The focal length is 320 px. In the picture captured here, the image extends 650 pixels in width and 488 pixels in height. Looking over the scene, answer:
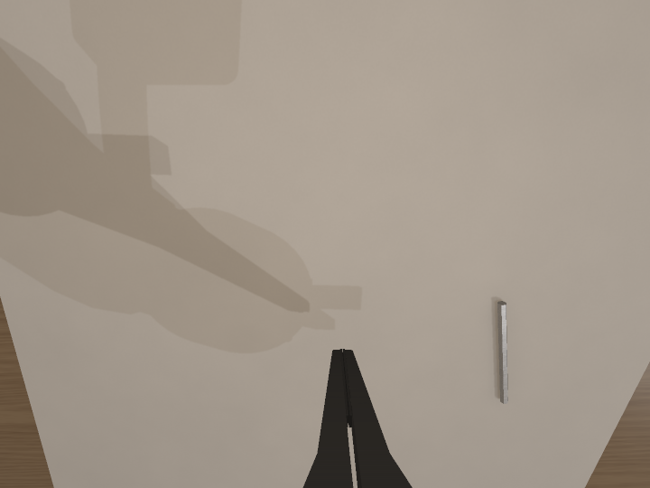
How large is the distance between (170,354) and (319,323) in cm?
7.5

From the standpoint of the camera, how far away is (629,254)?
0.455 feet

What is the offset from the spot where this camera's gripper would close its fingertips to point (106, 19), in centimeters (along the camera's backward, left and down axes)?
(2.4, 8.3, -12.4)

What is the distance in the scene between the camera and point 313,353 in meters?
0.158

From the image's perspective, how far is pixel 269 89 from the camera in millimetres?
119

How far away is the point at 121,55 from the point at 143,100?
0.052ft

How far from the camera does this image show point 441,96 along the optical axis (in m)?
0.119

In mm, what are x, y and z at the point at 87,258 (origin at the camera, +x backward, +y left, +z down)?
(-143, 105, 7)

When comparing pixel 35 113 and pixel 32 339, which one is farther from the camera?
pixel 32 339

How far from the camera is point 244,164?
12.8 cm

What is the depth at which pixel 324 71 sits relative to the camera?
4.60 inches

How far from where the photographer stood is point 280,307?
150mm

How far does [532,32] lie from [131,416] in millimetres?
247

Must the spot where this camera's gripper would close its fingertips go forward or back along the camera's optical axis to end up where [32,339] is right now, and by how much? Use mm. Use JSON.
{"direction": "forward", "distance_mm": 21}

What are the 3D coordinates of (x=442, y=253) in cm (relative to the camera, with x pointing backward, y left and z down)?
(-14.0, -5.1, 0.4)

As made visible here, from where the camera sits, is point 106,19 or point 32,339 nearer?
point 106,19

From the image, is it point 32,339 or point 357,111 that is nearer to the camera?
point 357,111

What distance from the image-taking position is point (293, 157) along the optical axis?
12.7cm

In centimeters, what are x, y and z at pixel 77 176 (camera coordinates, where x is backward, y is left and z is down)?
(-13.1, 10.0, -2.7)

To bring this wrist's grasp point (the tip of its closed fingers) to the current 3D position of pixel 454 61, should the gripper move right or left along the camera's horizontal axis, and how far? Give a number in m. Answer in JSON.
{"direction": "right", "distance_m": 0.039}

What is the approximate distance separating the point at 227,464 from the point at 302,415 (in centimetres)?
5.8

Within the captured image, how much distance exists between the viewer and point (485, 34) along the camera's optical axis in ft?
0.369

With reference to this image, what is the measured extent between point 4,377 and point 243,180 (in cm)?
16.5

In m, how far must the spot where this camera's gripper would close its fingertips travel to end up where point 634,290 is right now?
0.133

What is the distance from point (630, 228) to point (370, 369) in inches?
5.01
